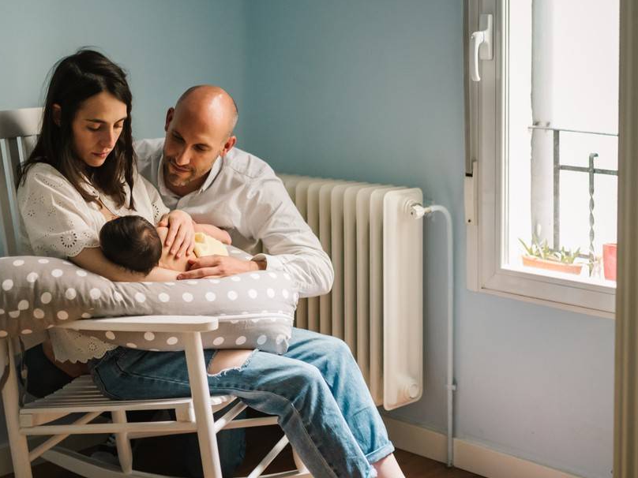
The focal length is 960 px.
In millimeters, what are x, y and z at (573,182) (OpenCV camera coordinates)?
(608, -135, 2272)

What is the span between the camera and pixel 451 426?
8.46ft

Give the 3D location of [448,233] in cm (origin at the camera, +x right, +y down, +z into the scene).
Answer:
(34, -2, 250)

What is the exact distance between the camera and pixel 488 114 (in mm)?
2370

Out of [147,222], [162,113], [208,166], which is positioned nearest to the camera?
[147,222]

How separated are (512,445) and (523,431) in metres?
0.06

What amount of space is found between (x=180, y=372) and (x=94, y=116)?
562 mm

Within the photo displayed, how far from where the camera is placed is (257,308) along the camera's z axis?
6.53 feet

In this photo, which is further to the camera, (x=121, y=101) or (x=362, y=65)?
(x=362, y=65)

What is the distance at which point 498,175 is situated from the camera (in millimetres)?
2370

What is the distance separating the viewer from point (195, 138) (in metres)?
2.23

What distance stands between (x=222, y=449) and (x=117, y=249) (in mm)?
789

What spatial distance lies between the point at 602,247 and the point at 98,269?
44.9 inches

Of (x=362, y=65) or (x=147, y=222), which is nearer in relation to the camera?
(x=147, y=222)

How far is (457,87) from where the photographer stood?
245 cm

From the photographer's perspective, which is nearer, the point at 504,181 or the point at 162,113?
the point at 504,181

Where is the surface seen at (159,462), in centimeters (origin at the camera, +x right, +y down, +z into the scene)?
(-43, 61, 262)

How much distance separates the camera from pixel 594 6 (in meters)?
2.16

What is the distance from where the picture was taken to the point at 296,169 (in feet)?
9.59

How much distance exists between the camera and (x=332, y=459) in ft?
6.40

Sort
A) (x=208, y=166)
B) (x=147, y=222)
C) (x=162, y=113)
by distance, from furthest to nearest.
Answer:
1. (x=162, y=113)
2. (x=208, y=166)
3. (x=147, y=222)

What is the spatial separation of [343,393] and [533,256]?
64cm

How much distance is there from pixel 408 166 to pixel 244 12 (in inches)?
31.1
